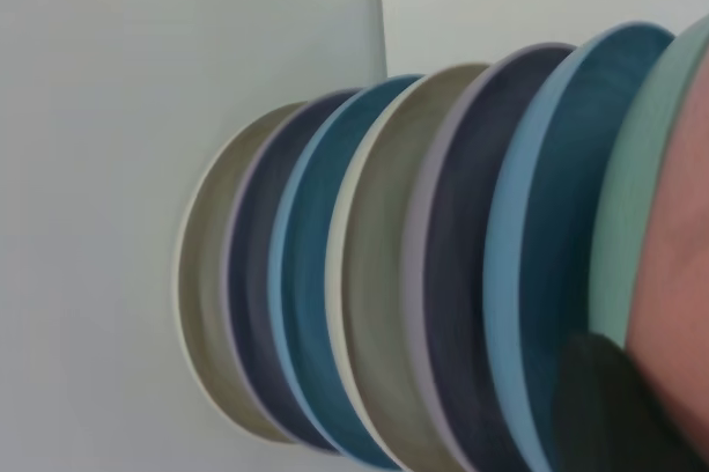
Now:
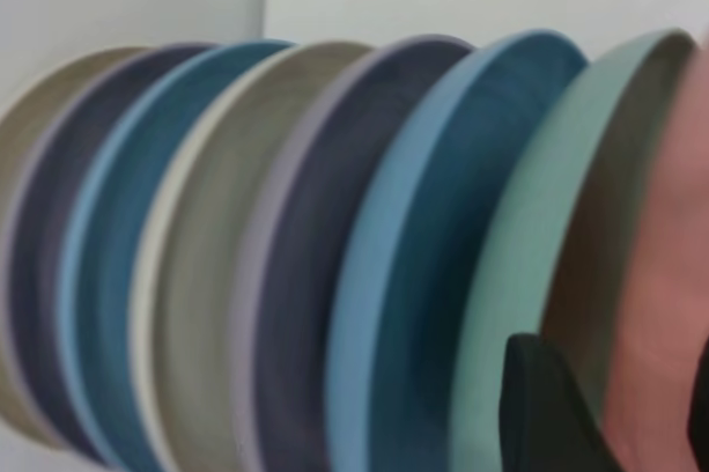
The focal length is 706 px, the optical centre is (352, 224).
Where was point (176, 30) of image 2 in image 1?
[321, 80]
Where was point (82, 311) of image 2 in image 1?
[292, 316]
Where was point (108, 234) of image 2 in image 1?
[301, 253]
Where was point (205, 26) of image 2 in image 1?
[343, 71]
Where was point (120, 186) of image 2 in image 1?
[305, 215]
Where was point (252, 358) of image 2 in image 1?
[429, 329]
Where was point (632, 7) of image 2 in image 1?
out of view
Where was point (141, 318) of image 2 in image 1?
[338, 313]
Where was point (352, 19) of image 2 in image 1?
[469, 37]
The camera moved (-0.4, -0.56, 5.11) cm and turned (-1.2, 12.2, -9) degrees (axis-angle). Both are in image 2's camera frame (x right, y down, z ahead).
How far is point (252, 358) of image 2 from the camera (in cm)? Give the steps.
Match in image 1: (429, 329)
Lens distortion: small
Without the rotation = (429, 329) rotated by (1.2, -12.2, 9) degrees = (262, 313)
Parallax in y = 313 − 358 = -45 px
Pixels from centre = 313 − 224 = 89 px
Depth = (focal length × move down − pixels from centre × move ahead) / parallax = (706 × (-0.56) − 89 × 5.11) / (-45) = (-395.36 − 454.79) / (-45) = -850.15 / (-45) = 18.9 cm
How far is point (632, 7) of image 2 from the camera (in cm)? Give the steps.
Match in image 1: out of view, so can't triangulate
Estimated depth ≈ 33.0 cm
